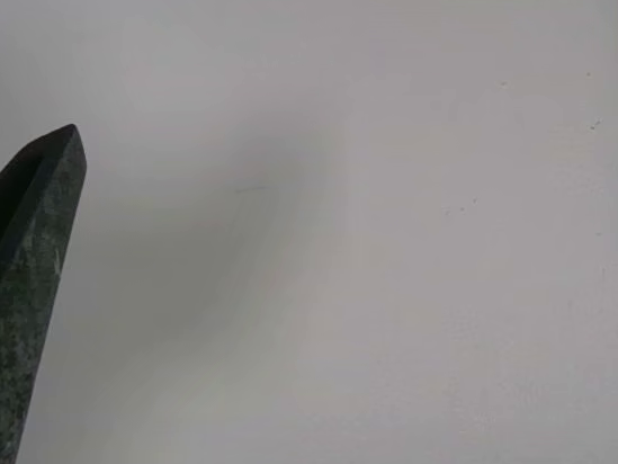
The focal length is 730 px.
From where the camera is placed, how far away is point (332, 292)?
0.256 metres

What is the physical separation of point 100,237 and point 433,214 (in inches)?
4.71

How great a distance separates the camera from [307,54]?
0.271m

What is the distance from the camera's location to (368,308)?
0.836 feet

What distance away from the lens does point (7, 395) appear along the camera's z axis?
0.291 feet

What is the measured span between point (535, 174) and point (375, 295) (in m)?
0.072

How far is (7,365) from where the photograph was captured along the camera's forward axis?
8.8 centimetres

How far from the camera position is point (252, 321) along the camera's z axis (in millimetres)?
255

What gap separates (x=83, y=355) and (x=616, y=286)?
18.6 centimetres

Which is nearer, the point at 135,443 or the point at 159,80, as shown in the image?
the point at 135,443

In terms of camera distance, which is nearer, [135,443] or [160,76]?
[135,443]

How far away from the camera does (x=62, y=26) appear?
27.6 cm

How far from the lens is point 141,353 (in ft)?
0.834

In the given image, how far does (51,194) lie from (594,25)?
23.1 cm

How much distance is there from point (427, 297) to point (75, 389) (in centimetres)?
12.5

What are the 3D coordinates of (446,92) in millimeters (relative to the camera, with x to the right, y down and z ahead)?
(51, -52, 267)

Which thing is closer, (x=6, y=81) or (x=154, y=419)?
(x=154, y=419)

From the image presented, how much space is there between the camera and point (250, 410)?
0.250m

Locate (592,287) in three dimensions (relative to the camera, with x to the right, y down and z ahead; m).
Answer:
(0.098, 0.019, 0.254)

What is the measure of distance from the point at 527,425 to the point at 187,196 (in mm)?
140

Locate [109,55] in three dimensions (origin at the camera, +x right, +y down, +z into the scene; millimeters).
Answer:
(-77, -68, 273)
